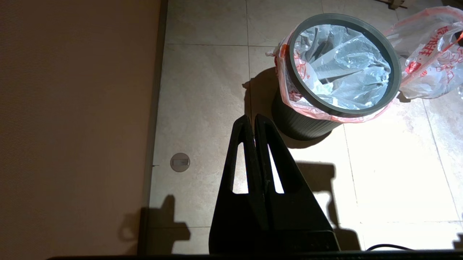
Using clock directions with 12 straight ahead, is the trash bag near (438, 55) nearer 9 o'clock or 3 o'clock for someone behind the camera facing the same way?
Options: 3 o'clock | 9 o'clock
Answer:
3 o'clock
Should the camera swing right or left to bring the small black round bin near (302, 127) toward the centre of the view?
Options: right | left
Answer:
right
